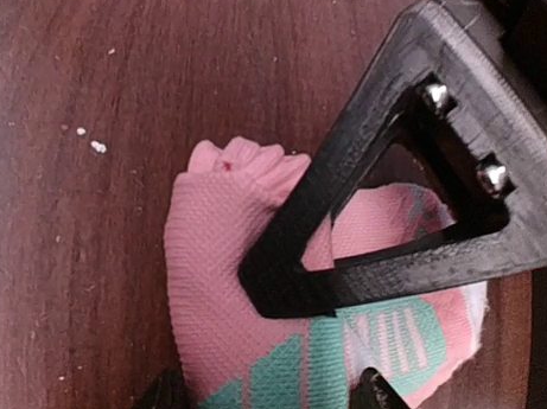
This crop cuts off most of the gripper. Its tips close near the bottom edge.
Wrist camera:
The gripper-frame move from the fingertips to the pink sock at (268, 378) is 0.0 cm left, 1.0 cm up and 0.4 cm back.
